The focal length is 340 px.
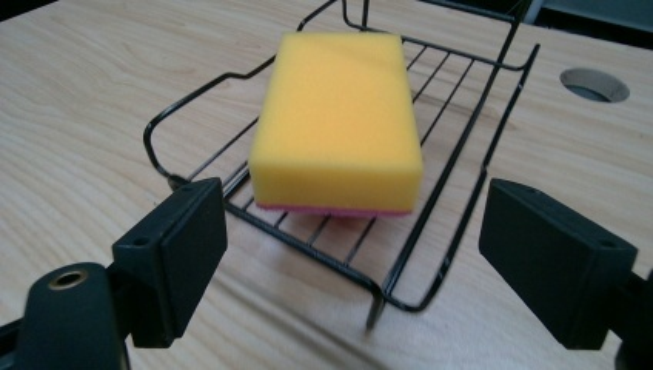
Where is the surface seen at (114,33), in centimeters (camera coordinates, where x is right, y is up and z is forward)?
(-21.3, 15.5, 33.6)

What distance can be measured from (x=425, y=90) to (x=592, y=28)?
1576mm

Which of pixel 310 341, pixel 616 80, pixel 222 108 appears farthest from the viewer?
pixel 616 80

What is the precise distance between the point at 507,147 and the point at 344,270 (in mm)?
165

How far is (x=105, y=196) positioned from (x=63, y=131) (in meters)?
0.083

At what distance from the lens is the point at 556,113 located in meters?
0.247

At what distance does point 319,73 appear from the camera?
16.4 cm

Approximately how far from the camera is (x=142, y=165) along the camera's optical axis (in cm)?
21.7

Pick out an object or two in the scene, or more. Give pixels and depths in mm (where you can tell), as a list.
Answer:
- yellow sponge [336,122]: 140 mm
- wire rack [430,191]

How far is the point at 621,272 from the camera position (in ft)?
0.206

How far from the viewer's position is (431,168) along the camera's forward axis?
0.694ft

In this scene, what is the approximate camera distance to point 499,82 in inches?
10.72

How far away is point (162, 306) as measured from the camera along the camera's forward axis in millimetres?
66

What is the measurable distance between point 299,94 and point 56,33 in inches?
13.32

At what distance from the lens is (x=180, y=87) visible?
27.4 cm

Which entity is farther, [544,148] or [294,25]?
[294,25]

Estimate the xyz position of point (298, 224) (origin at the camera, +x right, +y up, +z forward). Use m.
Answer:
(-0.015, -0.021, 0.187)

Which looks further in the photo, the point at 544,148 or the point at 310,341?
the point at 544,148
